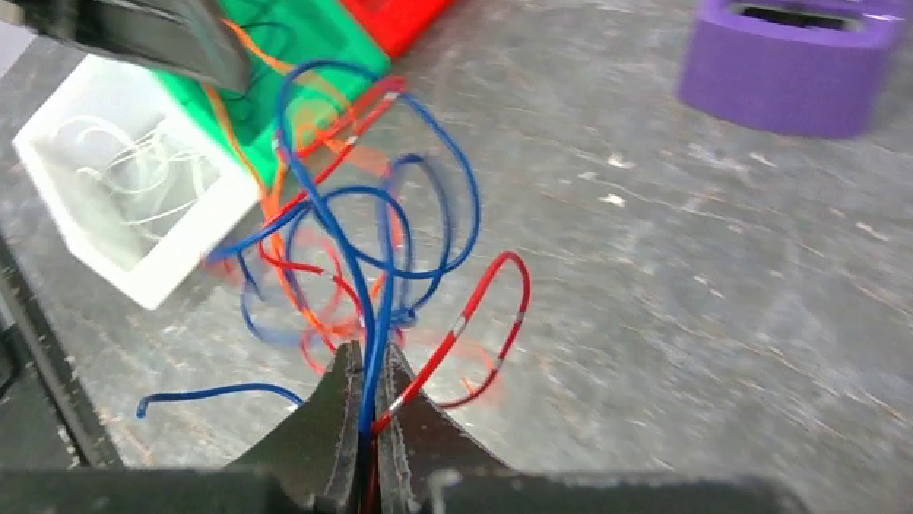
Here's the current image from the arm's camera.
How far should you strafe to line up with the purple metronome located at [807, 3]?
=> 0.195 m right
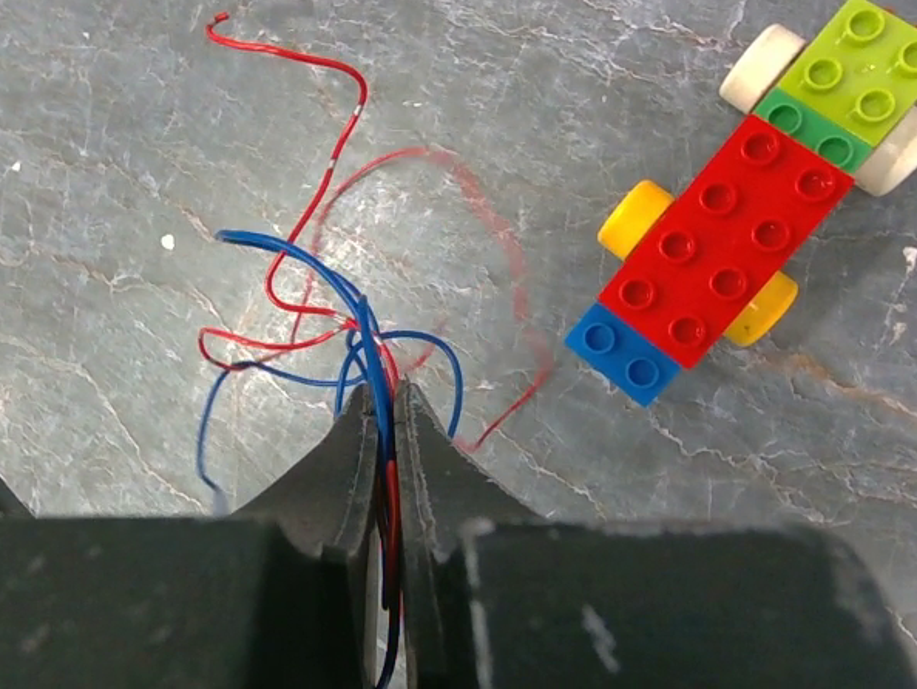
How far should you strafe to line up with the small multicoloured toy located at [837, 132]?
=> 0.126 m right
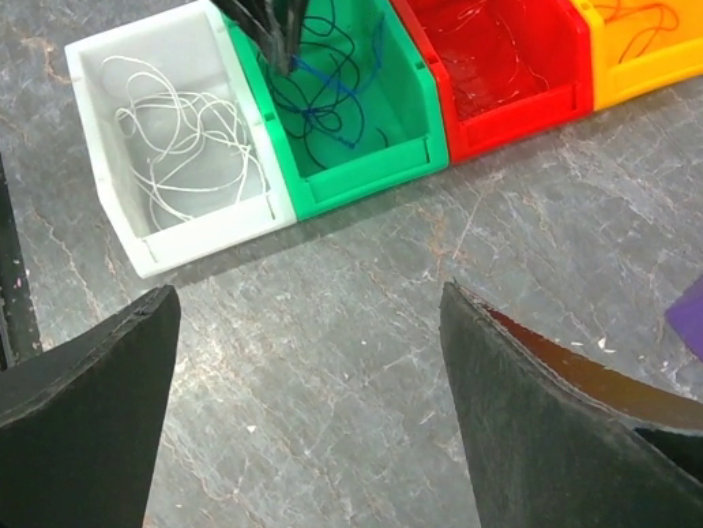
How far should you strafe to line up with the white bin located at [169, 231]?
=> 0.099 m left
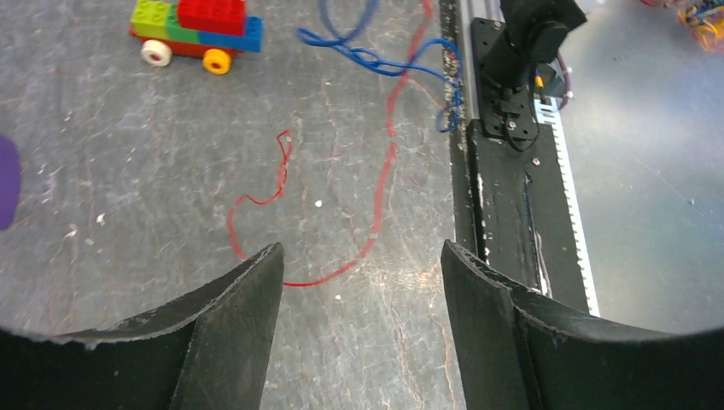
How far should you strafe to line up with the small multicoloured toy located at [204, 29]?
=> 0.168 m left
